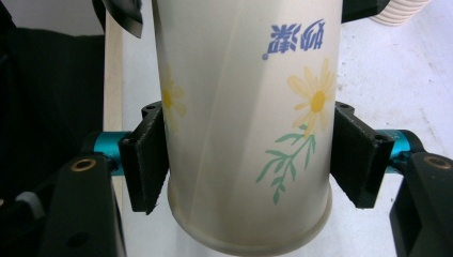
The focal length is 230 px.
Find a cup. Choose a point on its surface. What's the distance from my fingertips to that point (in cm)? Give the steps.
Where the fingertips would meet: pixel (244, 141), depth ≈ 11.2 cm
Cup: pixel (247, 51), depth ≈ 6.3 cm
Forward = object depth - fingertip depth = 6.3 - 11.2 = -4.9 cm
Right of the fingertips ≈ -0.3 cm
Down from the fingertips ≈ -2.7 cm
Straight-line distance = sqrt(forward^2 + right^2 + down^2) = sqrt((-4.9)^2 + (-0.3)^2 + (-2.7)^2) = 5.6 cm
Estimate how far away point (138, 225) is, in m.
0.149
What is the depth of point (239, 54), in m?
0.063
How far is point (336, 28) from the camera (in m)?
0.070
